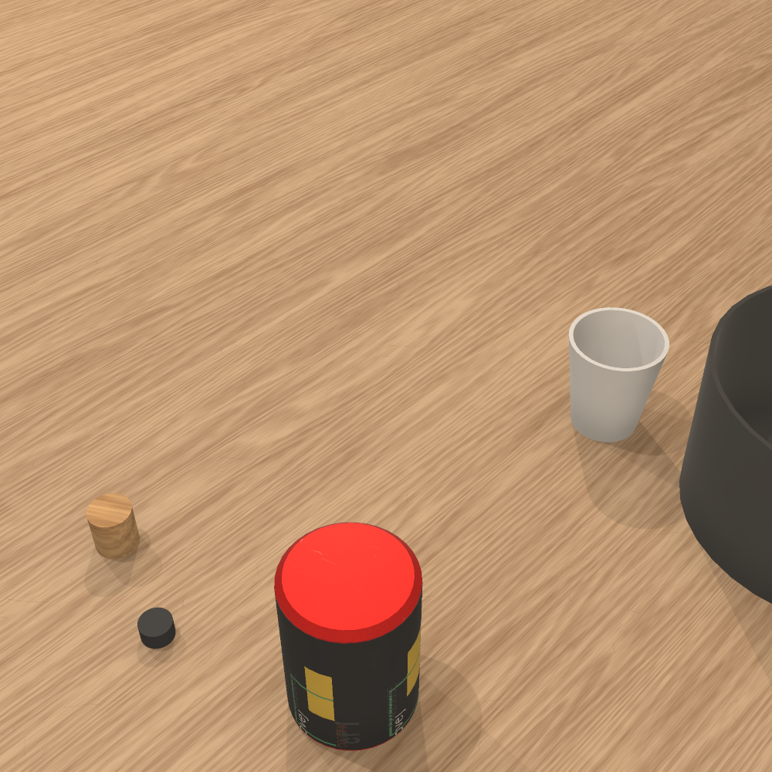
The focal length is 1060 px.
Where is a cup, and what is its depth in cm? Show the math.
Location: (607, 388)
Edges: (619, 308), (619, 440)
Size in the image = 440 - 308 = 132 px
Actual size ≈ 9.2 cm
Depth = focal length × actual size / size in the image = 1060 × 9.2 / 132 = 73.9 cm
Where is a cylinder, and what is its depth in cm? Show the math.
Location: (113, 526)
Edges: (104, 494), (120, 558)
Size in the image = √((120 - 104)² + (558 - 494)²) = 66 px
Actual size ≈ 4.2 cm
Depth = focal length × actual size / size in the image = 1060 × 4.2 / 66 = 67.5 cm
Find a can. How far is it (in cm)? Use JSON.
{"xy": [350, 634], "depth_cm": 50.4}
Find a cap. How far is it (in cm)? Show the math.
Location: (156, 628)
Edges: (151, 608), (161, 647)
Size in the image = √((161 - 151)² + (647 - 608)²) = 40 px
Actual size ≈ 2.4 cm
Depth = focal length × actual size / size in the image = 1060 × 2.4 / 40 = 63.6 cm
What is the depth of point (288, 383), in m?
0.795
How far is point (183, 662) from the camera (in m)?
0.618
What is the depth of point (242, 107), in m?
1.111
